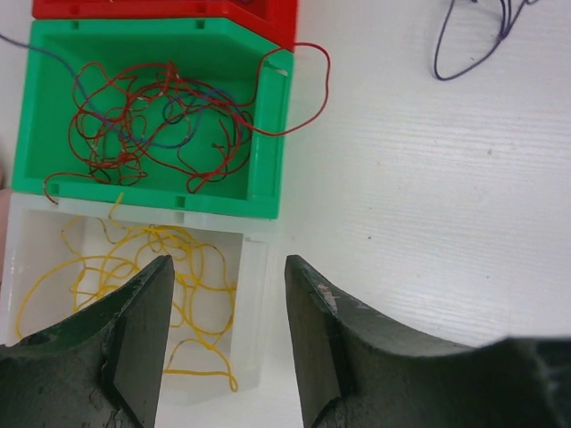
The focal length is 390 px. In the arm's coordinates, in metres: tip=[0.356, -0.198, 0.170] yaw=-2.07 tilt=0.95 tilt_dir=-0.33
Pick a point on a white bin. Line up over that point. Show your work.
White bin: pixel (254, 268)
Going straight down, the gripper lands at: (273, 249)
Offset right in the image: about -0.013 m
Offset up in the image: about -0.013 m
Image right, in the arm's axes = (cos(yaw), sin(yaw)) = (cos(-2.07), sin(-2.07)) = (-0.479, -0.878)
Image up, in the arm's axes = (-sin(yaw), cos(yaw)) = (0.878, -0.479)
Move = offset right * image right + offset up * image up = -0.013 * (-0.479, -0.878) + (-0.013) * (0.878, -0.479) = (-0.005, 0.018) m
New position = tip + move = (0.356, -0.198) + (-0.005, 0.018) = (0.351, -0.180) m
Distance to move = sqrt((-0.005)^2 + 0.018^2) = 0.019 m
Lined up already (within 0.02 m)? 0.019 < 0.02, so yes
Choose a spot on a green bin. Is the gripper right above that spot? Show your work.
Green bin: pixel (267, 152)
Going straight down, the gripper lands at: (273, 249)
Offset right in the image: about -0.002 m
Offset up in the image: about 0.067 m
Image right, in the arm's axes = (cos(yaw), sin(yaw)) = (cos(-2.07), sin(-2.07)) = (-0.479, -0.878)
Image up, in the arm's axes = (-sin(yaw), cos(yaw)) = (0.878, -0.479)
Move = offset right * image right + offset up * image up = -0.002 * (-0.479, -0.878) + 0.067 * (0.878, -0.479) = (0.060, -0.030) m
New position = tip + move = (0.356, -0.198) + (0.060, -0.030) = (0.416, -0.228) m
Distance to move = sqrt(0.060^2 + (-0.030)^2) = 0.067 m
Lined up (within 0.02 m)? 0.067 >= 0.02, so no
